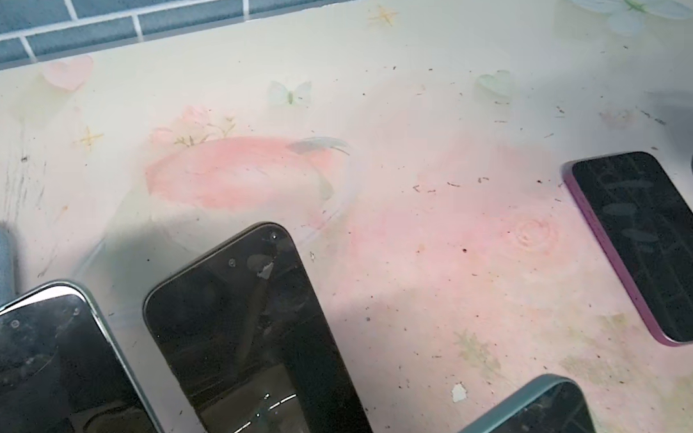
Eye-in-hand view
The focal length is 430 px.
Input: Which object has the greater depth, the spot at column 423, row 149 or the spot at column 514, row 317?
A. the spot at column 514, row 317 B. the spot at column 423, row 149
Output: B
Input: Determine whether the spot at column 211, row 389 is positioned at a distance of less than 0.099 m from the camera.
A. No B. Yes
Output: A
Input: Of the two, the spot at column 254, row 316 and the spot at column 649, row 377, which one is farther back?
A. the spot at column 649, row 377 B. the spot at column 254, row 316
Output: A
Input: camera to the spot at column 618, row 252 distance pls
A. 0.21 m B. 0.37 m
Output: B
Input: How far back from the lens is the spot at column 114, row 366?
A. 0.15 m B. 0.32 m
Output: A
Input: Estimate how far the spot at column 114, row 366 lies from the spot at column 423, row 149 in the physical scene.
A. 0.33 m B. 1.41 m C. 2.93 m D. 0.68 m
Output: A
